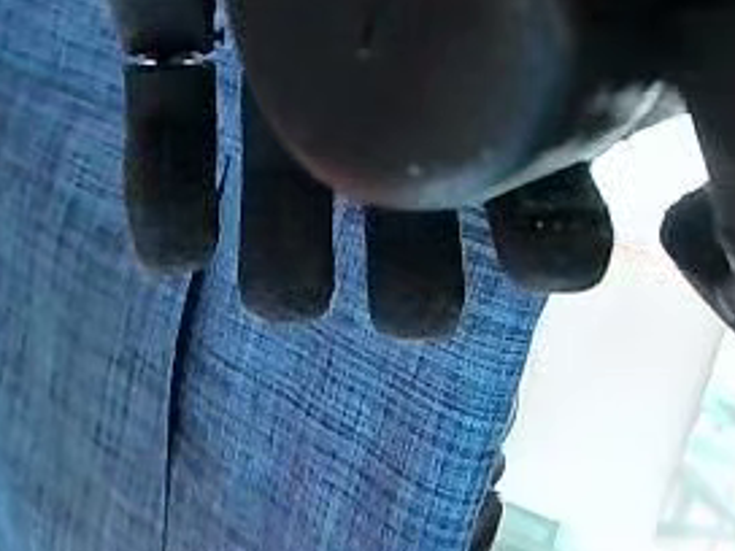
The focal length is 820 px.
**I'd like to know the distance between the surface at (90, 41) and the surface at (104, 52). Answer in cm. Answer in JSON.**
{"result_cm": 0.8}

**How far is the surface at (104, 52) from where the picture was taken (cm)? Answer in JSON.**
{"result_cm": 30.4}

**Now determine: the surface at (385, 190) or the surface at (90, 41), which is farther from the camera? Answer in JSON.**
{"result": "surface at (90, 41)"}

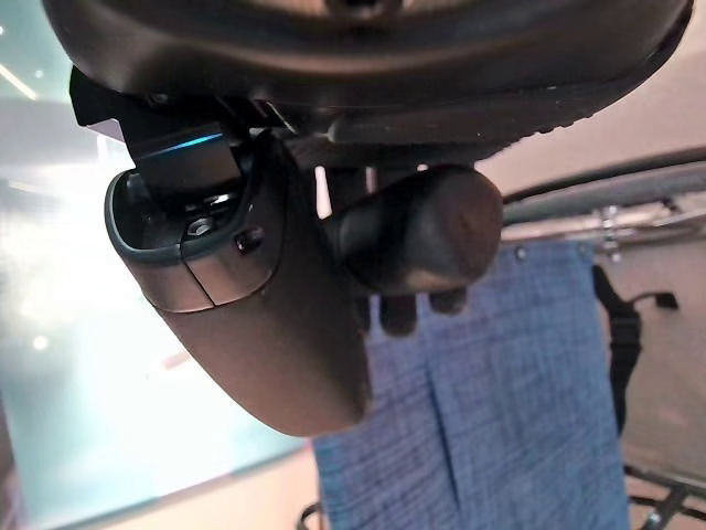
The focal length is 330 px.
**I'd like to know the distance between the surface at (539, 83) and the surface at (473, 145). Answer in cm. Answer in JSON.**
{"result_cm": 3.2}

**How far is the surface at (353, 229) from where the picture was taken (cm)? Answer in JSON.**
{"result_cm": 9.0}

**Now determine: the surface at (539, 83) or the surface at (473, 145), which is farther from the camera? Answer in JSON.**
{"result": "surface at (473, 145)"}

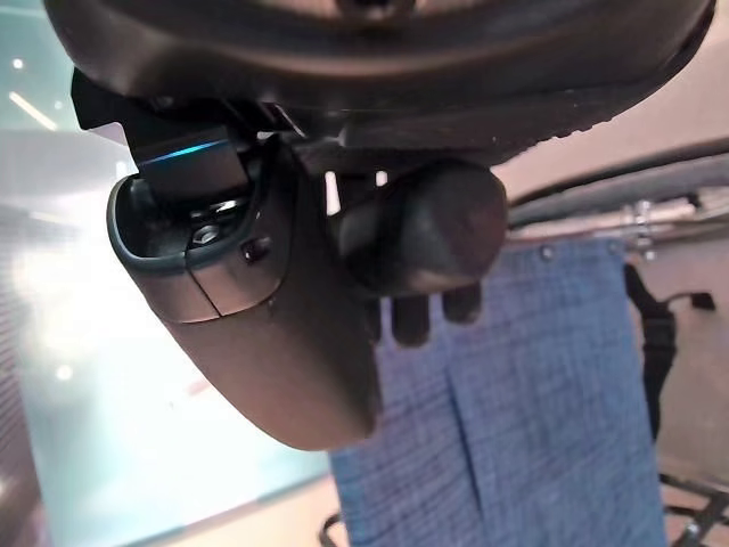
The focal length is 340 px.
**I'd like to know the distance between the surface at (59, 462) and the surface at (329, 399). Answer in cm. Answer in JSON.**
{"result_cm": 146.9}

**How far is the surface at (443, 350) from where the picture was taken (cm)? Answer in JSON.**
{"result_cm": 29.6}

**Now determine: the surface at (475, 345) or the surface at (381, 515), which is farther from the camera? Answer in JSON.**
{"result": "surface at (475, 345)"}

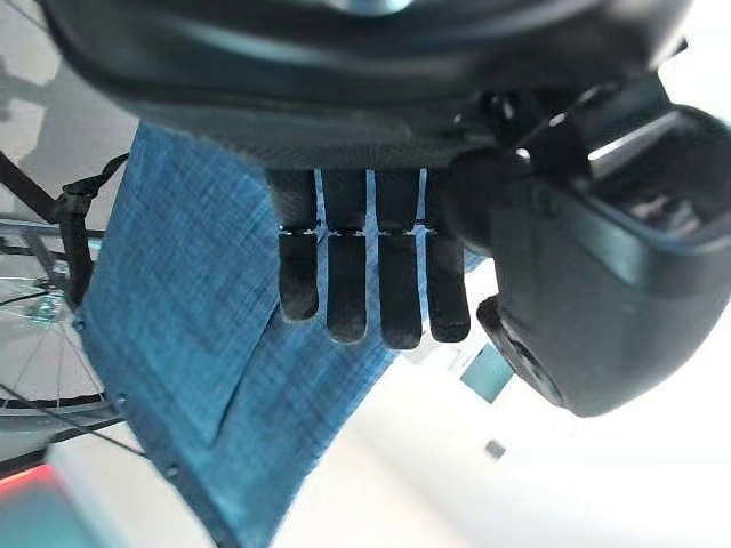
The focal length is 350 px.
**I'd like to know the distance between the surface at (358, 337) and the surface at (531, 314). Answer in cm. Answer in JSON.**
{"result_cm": 7.6}

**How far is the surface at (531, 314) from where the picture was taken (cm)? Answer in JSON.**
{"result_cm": 7.0}

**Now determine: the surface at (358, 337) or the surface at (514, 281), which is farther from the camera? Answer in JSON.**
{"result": "surface at (358, 337)"}

